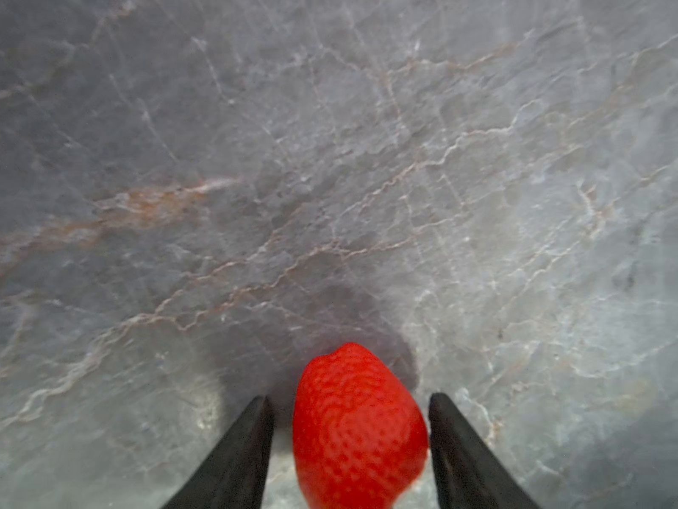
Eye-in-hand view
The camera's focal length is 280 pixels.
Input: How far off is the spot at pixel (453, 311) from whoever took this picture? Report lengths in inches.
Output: Roughly 4.2 inches from the viewpoint.
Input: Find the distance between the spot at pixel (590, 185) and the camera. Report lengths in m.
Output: Its depth is about 0.110 meters.
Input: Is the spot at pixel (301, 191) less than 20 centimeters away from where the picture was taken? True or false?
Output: true
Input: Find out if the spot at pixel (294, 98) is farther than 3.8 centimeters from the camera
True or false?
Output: true
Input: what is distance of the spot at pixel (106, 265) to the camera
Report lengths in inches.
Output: Depth: 3.5 inches.
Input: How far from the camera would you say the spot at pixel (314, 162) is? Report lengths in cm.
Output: Around 9.3 centimeters.
